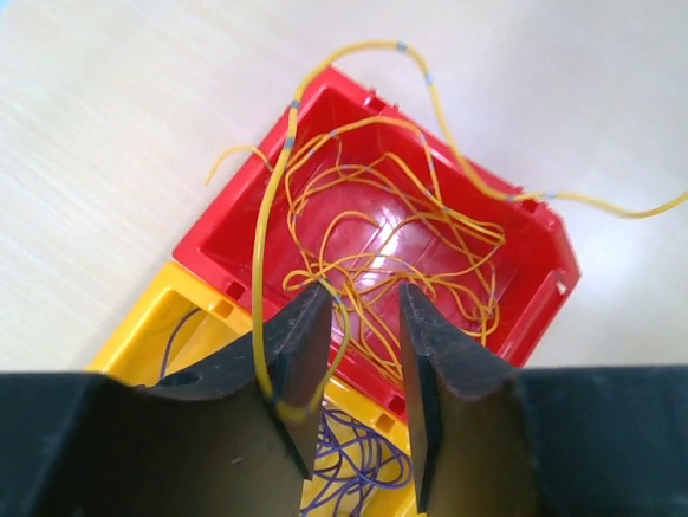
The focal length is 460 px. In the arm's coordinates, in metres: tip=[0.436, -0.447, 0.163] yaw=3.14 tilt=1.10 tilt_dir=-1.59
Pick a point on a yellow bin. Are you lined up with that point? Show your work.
Yellow bin: pixel (130, 357)
Going straight down, the gripper lands at: (363, 313)
Offset right in the image: about -0.107 m
Offset up in the image: about -0.023 m
Image right, in the arm's axes = (cos(yaw), sin(yaw)) = (cos(3.14), sin(3.14)) = (-1.000, 0.002)
Image up, in the arm's axes = (-sin(yaw), cos(yaw)) = (-0.002, -1.000)
Move = offset right * image right + offset up * image up = -0.107 * (-1.000, 0.002) + (-0.023) * (-0.002, -1.000) = (0.107, 0.023) m
Target = tip + move = (0.436, -0.447) + (0.107, 0.023) = (0.543, -0.424) m
Length of the move = sqrt(0.107^2 + 0.023^2) = 0.109 m
Lined up (within 0.02 m)? 0.109 >= 0.02, so no
